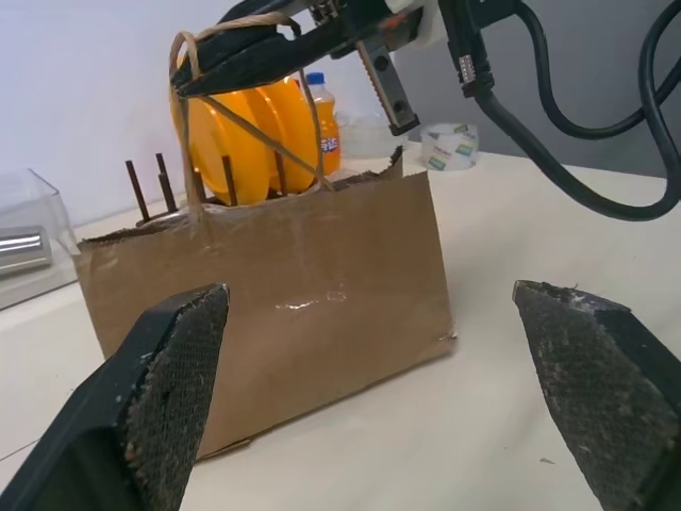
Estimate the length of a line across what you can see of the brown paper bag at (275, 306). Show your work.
Physical span: about 12.3 cm
Edges: (247, 208), (306, 411)
Span in the image = sqrt((306 - 247)^2 + (411 - 208)^2) = 211 px
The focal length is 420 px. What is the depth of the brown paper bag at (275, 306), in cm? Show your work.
Distance from the camera = focal length * physical span / span in the image = 420 * 12.3 / 211 = 24.5 cm
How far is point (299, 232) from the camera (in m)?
0.23
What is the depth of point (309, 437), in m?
0.24
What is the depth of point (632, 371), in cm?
6.3
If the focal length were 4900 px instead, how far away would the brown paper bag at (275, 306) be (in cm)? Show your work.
Distance from the camera = focal length * physical span / span in the image = 4900 * 12.3 / 211 = 285.6 cm
